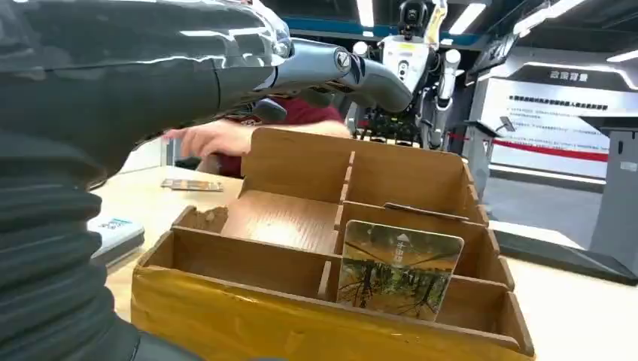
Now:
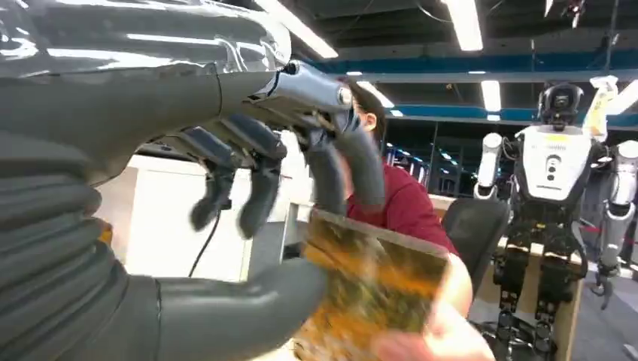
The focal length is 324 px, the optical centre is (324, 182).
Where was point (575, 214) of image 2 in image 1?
[416, 108]
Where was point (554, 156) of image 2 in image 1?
[404, 61]
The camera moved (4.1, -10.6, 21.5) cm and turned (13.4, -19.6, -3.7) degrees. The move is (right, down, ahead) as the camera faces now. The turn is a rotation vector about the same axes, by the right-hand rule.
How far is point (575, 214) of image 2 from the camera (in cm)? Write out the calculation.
In image 1: (416, 108)
Lens distortion: small
With the camera's turn undone = (416, 108) rotated by (-13.4, 19.6, 3.7) degrees = (553, 191)
Parallax in y = 191 − 214 = -23 px
Pixels from centre = 191 − 182 = 9 px
Depth = (focal length × move down − pixels from centre × move ahead) ÷ parallax = (324 × (-10.6) − 9 × 21.5) ÷ (-23) = (-3434.4 − 193.5) ÷ (-23) = -3627.9 ÷ (-23) = 157.7 cm
